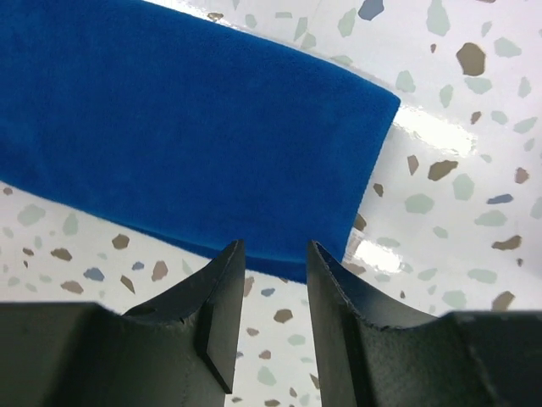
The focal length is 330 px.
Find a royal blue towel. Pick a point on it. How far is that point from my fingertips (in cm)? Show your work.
Where the fingertips would meet: pixel (274, 248), depth ≈ 14.9 cm
Royal blue towel: pixel (185, 129), depth ≈ 23.1 cm
Ahead = object depth - fingertip depth = 23.1 - 14.9 = 8.2 cm
Right of the fingertips ≈ -6.3 cm
Down from the fingertips ≈ -7.3 cm
Distance = √(ahead² + right² + down²) = √(8.2² + (-6.3)² + (-7.3)²) = 12.7 cm
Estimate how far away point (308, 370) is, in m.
0.284
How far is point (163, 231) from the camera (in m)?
0.252
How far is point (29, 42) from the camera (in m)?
0.229
